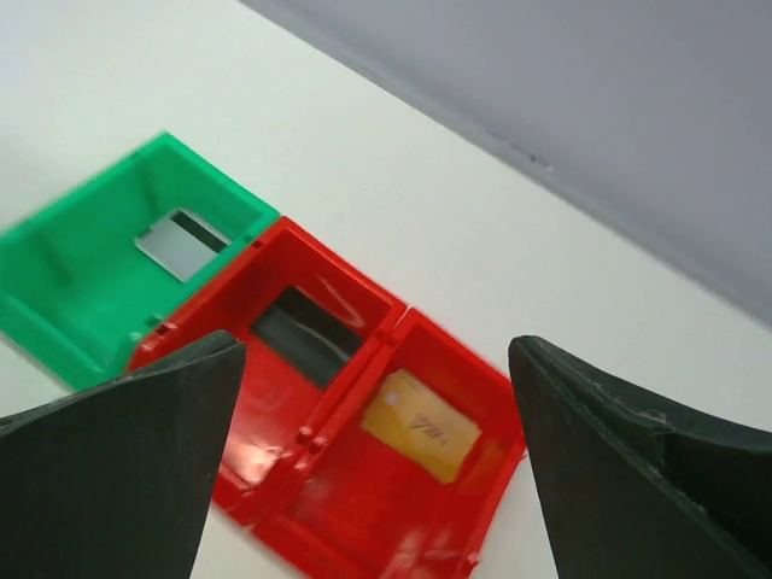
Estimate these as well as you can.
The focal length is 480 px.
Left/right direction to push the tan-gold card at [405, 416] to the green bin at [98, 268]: left.
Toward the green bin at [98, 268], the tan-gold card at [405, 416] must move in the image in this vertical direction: up.
